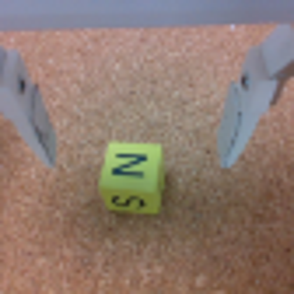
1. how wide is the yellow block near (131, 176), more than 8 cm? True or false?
False
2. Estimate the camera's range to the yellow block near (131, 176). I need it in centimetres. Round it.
22 cm
